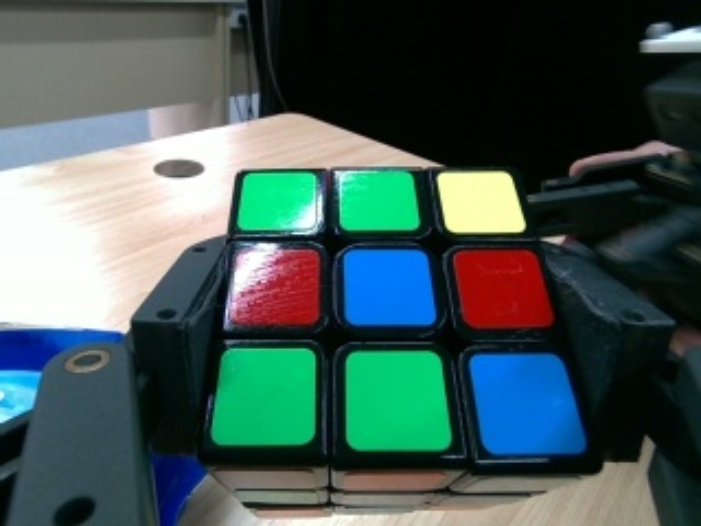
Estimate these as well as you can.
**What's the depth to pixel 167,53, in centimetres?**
Roughly 162.0 cm.

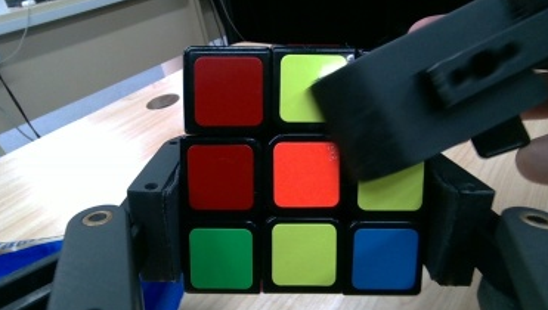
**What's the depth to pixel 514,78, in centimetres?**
Roughly 8.1 cm.

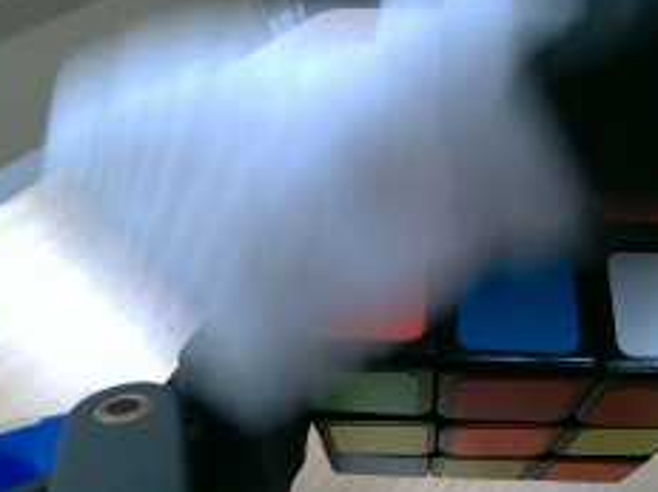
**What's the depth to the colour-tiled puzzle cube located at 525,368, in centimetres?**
Roughly 7.5 cm.

